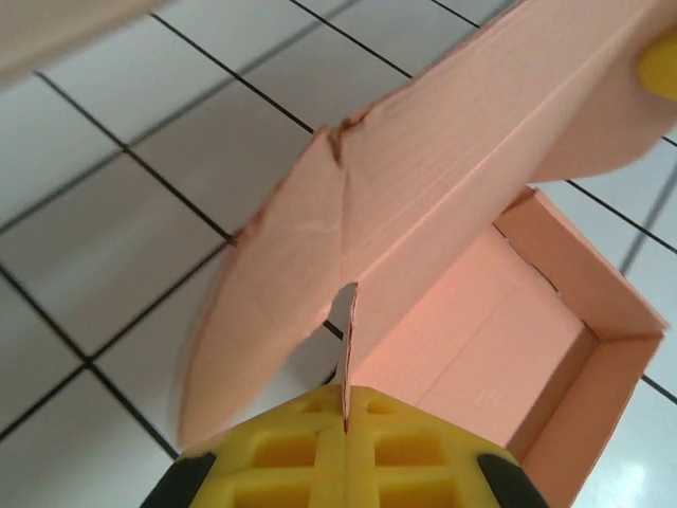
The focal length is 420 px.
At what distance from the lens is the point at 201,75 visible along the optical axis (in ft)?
1.028

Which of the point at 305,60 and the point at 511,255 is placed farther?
the point at 305,60

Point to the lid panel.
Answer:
(476,138)

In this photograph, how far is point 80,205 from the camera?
255mm

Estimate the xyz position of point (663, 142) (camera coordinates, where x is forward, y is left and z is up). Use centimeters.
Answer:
(33.0, -26.1, 9.1)

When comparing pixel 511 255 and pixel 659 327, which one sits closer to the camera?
pixel 659 327

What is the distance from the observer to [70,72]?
30.1 centimetres

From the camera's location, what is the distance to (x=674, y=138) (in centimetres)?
33.4

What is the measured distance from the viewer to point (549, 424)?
21.1 centimetres

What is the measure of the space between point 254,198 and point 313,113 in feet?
0.280

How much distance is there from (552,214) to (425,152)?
179 millimetres

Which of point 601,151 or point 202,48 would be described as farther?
point 202,48

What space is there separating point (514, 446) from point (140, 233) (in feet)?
0.779

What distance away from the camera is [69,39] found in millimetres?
316

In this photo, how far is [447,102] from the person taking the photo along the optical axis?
0.072m

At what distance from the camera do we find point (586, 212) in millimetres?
292

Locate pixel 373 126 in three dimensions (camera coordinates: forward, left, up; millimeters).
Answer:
(61, -5, 19)

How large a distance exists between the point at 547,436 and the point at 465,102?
194 mm
